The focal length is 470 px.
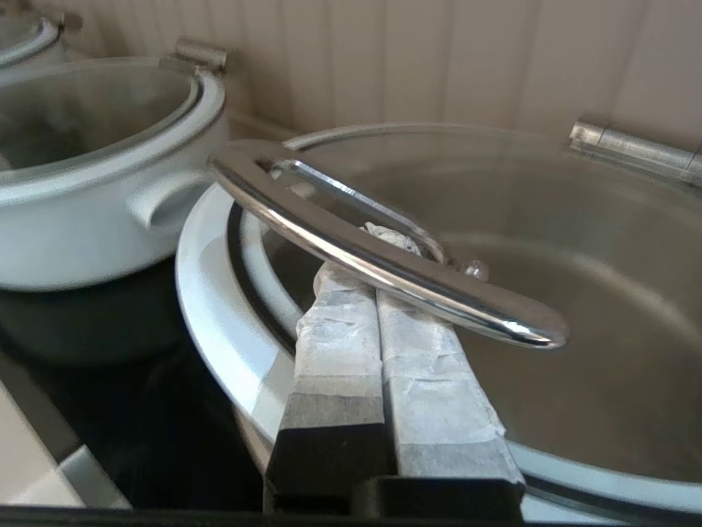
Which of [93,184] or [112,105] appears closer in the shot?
[93,184]

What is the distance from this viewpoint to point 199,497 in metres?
0.29

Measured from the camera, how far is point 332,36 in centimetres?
52.2

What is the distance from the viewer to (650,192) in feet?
1.03

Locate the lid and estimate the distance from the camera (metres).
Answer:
(595, 242), 0.321 metres

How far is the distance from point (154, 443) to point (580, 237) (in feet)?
1.06

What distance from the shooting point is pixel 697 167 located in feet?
1.10

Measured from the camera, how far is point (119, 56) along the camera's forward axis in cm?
87.5

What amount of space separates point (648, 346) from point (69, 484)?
365 mm

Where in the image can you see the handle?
(449, 297)

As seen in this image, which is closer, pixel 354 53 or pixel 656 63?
pixel 656 63

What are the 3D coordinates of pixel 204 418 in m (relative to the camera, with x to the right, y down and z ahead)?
(-0.105, 0.111, 0.332)

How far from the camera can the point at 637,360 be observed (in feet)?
0.90

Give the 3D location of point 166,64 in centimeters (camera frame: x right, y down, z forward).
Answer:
(-23.1, -24.8, 57.6)

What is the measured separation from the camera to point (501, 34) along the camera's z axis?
1.335 feet

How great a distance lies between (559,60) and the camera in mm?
387

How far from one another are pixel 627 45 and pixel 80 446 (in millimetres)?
486

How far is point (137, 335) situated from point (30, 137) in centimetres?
32.1

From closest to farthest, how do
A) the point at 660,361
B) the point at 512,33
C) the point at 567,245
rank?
the point at 660,361, the point at 567,245, the point at 512,33
